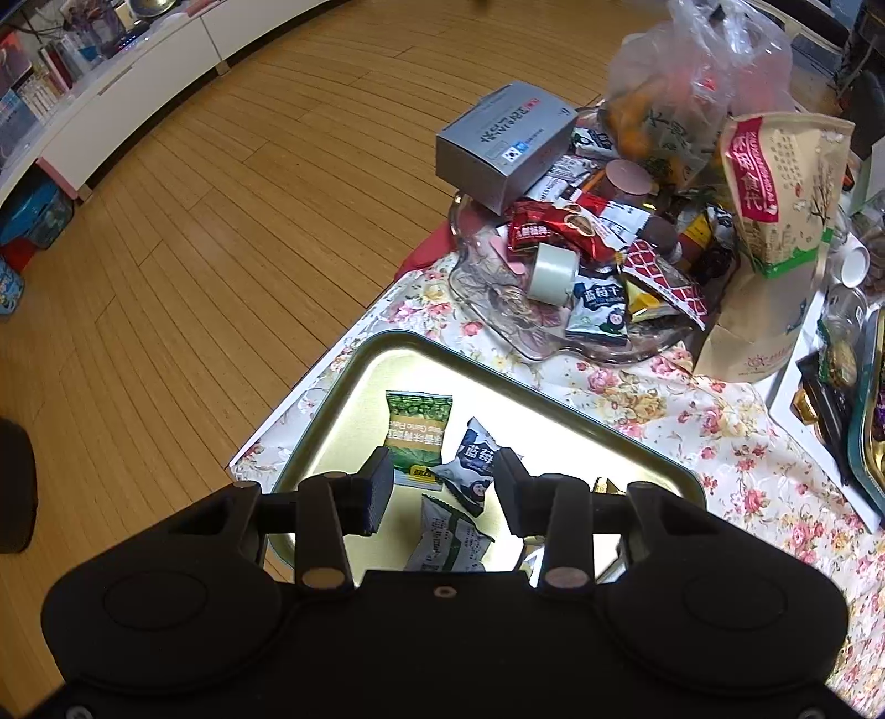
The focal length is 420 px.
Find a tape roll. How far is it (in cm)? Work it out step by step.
Pixel: (553, 271)
Opposite edges: (546, 303), (560, 246)
Size in pixels = √((560 - 546)² + (303 - 246)²) = 59 px
True size ≈ 4.5 cm
Distance from the camera = focal length · true size / size in pixels = 420 · 4.5 / 59 = 32.0 cm
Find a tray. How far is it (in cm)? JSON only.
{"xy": [553, 410], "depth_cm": 29.7}
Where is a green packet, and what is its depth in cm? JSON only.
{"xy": [418, 426], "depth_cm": 30.2}
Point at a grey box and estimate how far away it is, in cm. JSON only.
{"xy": [504, 144], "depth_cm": 29.6}
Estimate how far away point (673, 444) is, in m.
0.288
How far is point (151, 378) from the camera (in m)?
0.705
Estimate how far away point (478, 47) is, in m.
1.018
